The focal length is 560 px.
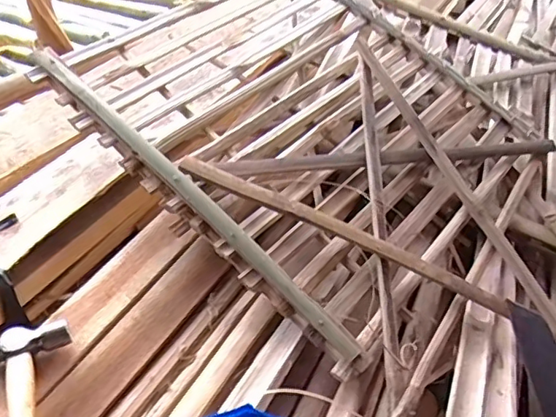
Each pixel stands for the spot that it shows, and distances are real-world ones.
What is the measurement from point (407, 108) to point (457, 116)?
0.162m

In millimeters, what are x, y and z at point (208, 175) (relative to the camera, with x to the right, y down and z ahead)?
(-75, -36, 601)

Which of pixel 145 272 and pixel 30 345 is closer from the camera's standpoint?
pixel 30 345

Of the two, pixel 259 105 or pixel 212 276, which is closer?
pixel 212 276

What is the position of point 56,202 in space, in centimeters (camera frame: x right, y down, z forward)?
(-24.5, -0.7, 61.6)

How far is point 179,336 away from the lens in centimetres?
55.2

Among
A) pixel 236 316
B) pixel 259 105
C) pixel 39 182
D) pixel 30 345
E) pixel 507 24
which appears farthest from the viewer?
pixel 507 24

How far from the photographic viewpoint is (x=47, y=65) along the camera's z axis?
0.637 metres

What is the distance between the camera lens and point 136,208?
662 millimetres

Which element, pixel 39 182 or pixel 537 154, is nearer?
pixel 39 182

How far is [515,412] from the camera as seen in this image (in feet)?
1.764

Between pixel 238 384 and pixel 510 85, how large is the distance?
0.710m

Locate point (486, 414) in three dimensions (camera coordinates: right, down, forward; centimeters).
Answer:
(20.2, 20.0, 54.0)

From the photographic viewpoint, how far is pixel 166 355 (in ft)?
1.762

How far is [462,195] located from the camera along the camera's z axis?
67.7 cm

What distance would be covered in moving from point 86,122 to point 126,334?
245mm

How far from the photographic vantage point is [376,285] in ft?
1.948

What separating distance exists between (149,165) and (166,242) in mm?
85

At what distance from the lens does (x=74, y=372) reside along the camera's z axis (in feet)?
1.663

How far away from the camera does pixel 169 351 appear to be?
540 millimetres

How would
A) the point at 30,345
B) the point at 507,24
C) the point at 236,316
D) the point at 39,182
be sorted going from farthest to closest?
1. the point at 507,24
2. the point at 39,182
3. the point at 236,316
4. the point at 30,345

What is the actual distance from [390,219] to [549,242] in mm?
216

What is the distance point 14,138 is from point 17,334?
11.99 inches
